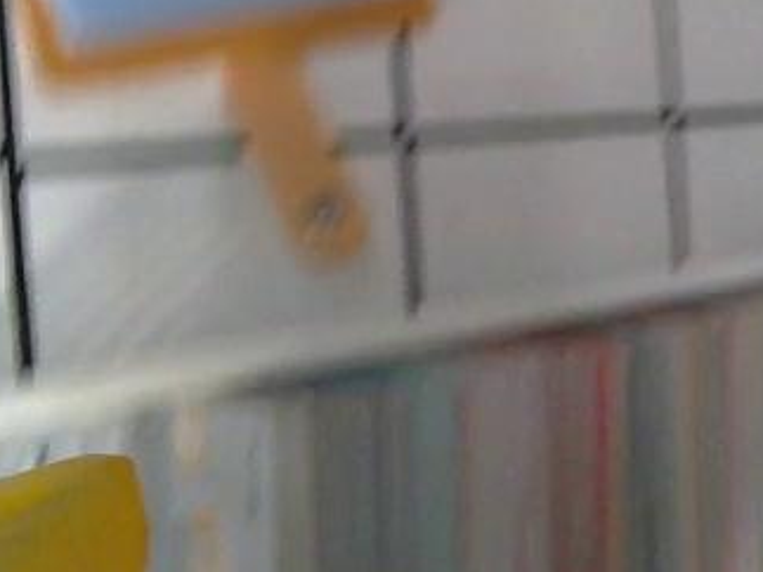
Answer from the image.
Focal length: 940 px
Seen from the wrist camera, the edge-on grey-white credit cards at column 518, row 452 is offset from the fingertips by 14 millimetres to the right.
Counting only the direction the gripper points, the edge-on grey-white credit cards at column 518, row 452 is ahead of the jaw tips by 88 millimetres.
